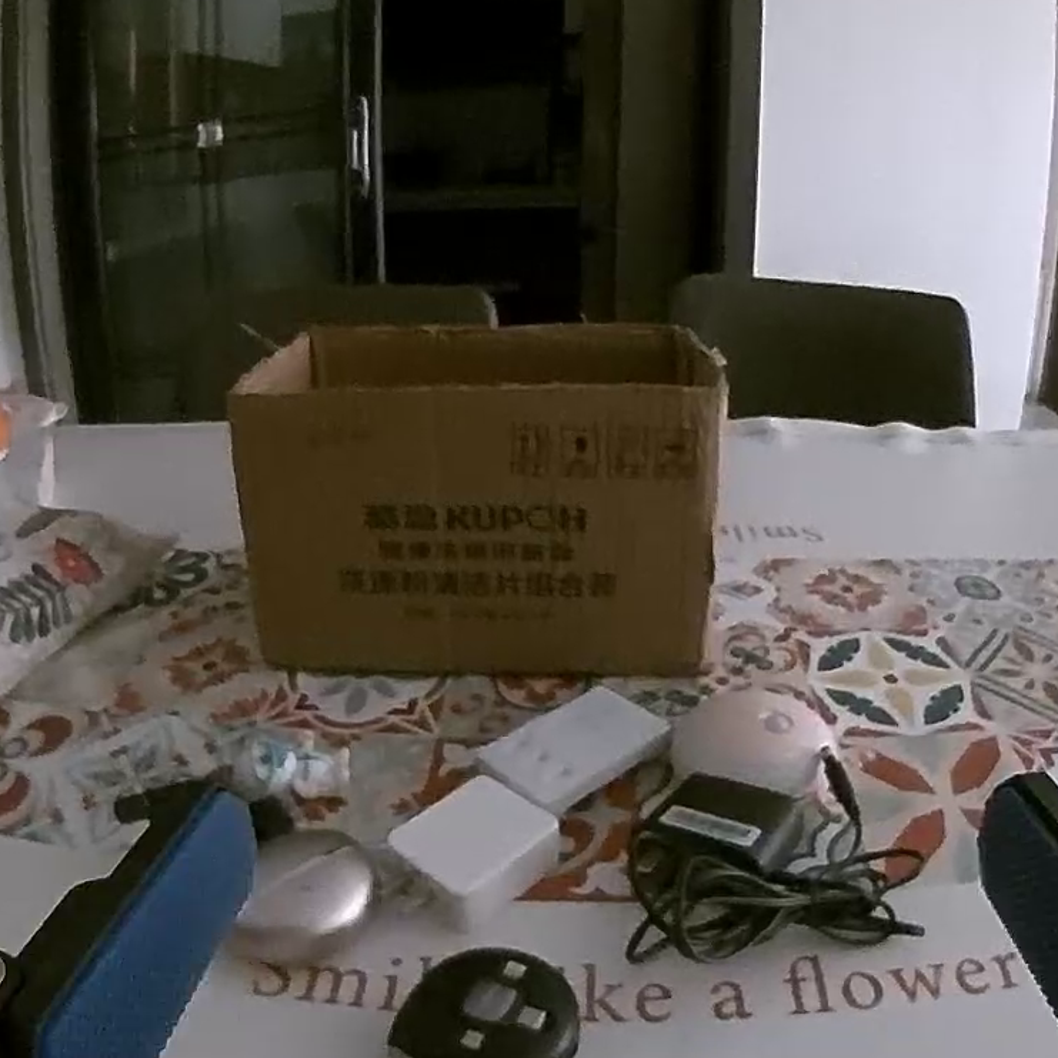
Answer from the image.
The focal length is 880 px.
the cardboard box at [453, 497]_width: 0.225 meters
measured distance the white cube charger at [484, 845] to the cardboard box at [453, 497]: 0.162 meters
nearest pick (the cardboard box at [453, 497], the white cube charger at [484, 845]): the white cube charger
